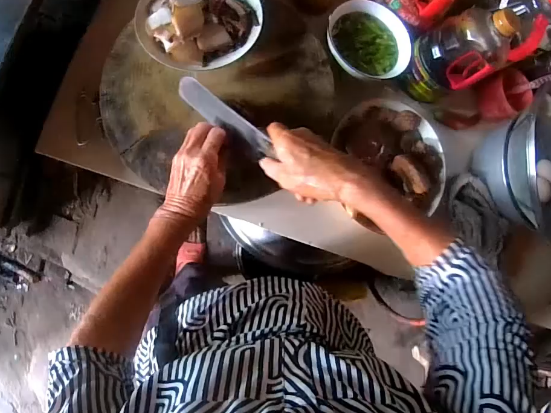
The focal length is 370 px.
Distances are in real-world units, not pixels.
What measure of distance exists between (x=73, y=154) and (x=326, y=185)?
38.8 centimetres

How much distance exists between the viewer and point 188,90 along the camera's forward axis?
1.399ft

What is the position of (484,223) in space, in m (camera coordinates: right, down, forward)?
(0.354, 0.024, 0.552)

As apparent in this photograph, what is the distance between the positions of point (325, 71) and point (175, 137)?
9.20 inches

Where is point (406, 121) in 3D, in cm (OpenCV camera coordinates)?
(20.9, -13.4, 55.0)

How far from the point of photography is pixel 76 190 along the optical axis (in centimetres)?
106.7

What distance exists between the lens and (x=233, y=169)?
18.99 inches

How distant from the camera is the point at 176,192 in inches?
16.45

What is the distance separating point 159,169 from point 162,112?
0.08m

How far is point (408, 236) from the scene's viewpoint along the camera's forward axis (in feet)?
1.06

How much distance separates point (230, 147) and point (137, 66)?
179mm

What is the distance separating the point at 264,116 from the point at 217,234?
75.6 centimetres

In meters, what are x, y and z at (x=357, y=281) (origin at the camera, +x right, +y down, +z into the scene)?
(0.245, 0.220, 1.066)

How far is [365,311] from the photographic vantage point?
50.79 inches

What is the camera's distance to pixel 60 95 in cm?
49.5

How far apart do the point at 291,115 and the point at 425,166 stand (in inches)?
8.92

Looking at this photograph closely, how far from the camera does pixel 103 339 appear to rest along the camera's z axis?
1.032ft

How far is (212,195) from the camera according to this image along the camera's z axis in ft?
1.40
